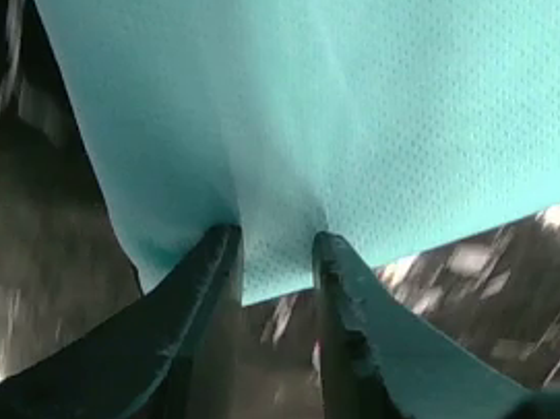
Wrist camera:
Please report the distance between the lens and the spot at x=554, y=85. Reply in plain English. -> The z-distance from the camera to the spot at x=554, y=85 is 6.0 in.
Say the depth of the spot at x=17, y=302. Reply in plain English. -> The range from the camera to the spot at x=17, y=302 is 5.8 in.
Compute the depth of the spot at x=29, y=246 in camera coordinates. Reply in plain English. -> The spot at x=29, y=246 lies at roughly 5.5 in from the camera.
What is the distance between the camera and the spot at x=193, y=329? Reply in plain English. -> The camera is separated from the spot at x=193, y=329 by 4.0 in.
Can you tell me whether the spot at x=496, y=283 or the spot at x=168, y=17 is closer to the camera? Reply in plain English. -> Of the spot at x=168, y=17 and the spot at x=496, y=283, the one nearer the lens is the spot at x=168, y=17.
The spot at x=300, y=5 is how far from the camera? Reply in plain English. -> Measured from the camera, the spot at x=300, y=5 is 4.8 in away.
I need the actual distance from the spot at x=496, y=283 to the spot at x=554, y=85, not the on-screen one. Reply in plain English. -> The estimated distance from the spot at x=554, y=85 to the spot at x=496, y=283 is 2.6 in.
